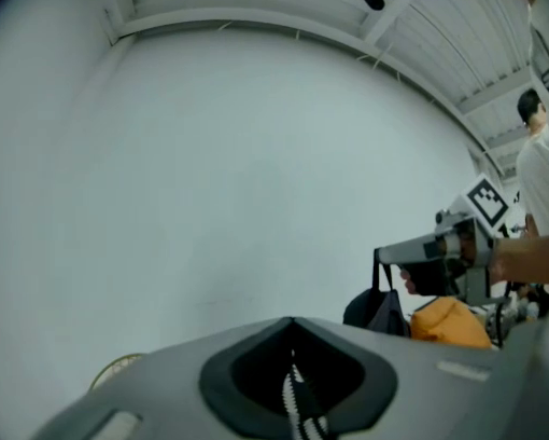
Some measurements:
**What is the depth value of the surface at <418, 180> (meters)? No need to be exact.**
0.99 m

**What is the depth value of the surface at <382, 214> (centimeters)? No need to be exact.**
84 cm

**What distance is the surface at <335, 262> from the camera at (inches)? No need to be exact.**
28 in

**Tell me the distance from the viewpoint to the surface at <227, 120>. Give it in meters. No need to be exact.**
0.75 m

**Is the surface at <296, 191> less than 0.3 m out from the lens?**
No

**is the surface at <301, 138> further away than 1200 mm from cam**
No

